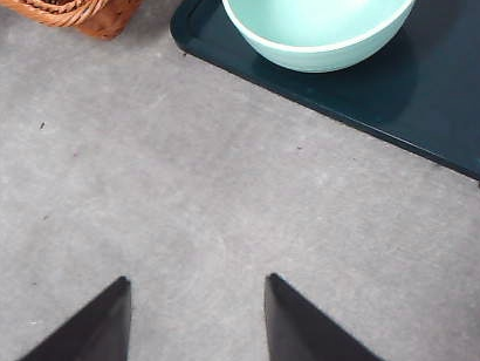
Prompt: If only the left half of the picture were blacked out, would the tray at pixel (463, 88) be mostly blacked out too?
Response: No.

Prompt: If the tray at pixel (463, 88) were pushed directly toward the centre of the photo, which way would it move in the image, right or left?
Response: Left.

